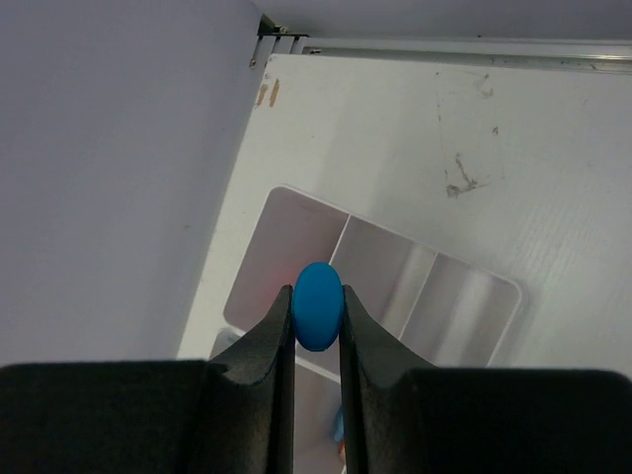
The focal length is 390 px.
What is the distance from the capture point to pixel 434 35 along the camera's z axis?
1.193ft

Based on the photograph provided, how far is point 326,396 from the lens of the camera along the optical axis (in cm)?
30.7

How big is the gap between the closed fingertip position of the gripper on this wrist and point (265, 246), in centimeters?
10.9

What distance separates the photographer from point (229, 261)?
1.441 feet

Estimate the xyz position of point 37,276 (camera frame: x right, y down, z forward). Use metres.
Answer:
(-0.265, 0.030, 0.354)

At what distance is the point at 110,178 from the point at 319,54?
25.6 cm

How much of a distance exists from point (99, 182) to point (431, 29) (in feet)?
1.147

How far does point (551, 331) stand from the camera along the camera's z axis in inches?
10.45

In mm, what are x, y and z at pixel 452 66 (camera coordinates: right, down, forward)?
(108, -148, 324)

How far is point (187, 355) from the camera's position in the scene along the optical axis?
0.460 meters

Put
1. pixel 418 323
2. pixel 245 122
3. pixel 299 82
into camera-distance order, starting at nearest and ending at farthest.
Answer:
pixel 418 323 → pixel 299 82 → pixel 245 122

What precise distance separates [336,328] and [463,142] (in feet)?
0.815

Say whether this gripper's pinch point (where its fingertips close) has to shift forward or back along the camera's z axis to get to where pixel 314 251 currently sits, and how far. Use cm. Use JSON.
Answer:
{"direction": "forward", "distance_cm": 13.4}

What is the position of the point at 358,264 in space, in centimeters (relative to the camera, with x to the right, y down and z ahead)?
(2.3, 1.4, 25.7)

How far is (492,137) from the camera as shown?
30.1cm

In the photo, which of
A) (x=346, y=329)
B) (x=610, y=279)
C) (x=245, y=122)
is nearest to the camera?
(x=346, y=329)

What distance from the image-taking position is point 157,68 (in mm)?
385

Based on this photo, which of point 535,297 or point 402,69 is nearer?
point 535,297

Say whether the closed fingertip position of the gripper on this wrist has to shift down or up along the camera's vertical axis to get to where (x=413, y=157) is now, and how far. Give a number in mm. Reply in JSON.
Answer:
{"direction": "up", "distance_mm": 92}

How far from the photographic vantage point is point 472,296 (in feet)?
0.961

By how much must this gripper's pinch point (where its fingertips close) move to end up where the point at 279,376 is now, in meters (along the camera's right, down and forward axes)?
(-0.007, 0.008, -0.075)

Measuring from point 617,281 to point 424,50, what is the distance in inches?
9.82

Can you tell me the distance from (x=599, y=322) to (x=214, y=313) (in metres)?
0.361

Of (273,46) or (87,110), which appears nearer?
(87,110)

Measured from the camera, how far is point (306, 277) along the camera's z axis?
4.83 inches

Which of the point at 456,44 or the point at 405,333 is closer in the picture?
the point at 405,333

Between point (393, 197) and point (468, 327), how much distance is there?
0.409ft
